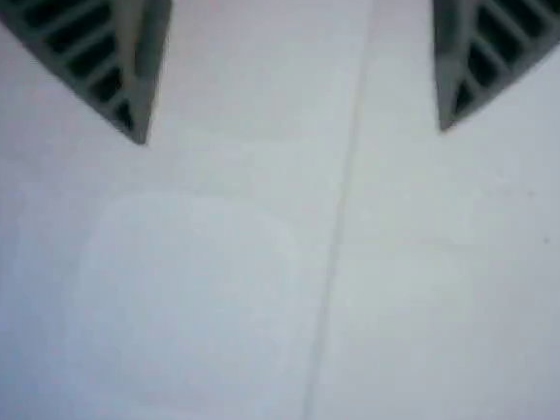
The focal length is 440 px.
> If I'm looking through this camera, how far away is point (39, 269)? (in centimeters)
24.9 cm
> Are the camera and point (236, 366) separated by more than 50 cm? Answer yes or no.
no
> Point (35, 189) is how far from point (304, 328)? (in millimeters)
168 mm
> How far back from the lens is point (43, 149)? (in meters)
0.229 m
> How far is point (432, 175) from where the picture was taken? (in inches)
9.3 in
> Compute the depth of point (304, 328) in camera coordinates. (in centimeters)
26.1 cm
